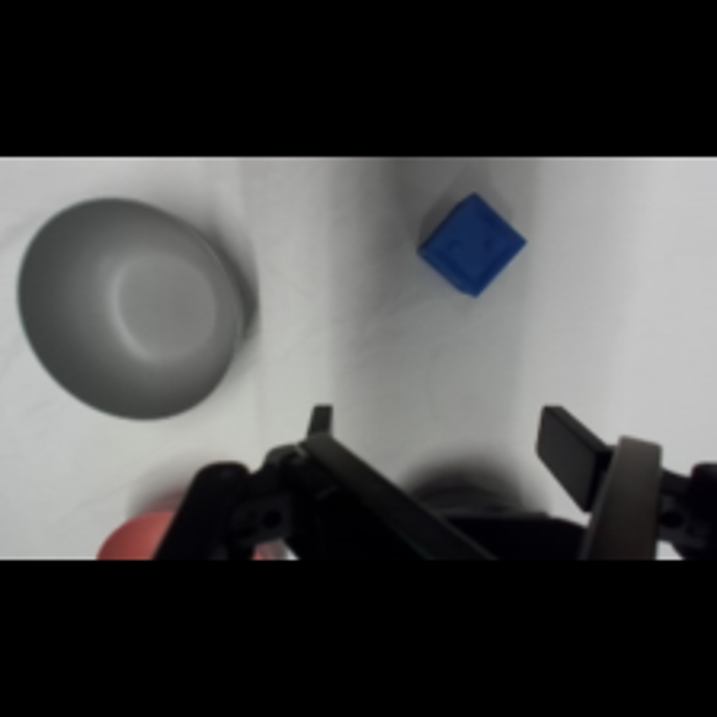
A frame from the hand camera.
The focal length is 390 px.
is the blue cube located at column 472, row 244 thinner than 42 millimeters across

no

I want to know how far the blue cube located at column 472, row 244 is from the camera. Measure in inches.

11.6 inches

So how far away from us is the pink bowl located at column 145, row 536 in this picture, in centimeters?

39.9 centimeters

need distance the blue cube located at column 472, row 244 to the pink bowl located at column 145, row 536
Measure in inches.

16.6 inches

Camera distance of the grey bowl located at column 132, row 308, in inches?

14.0 inches

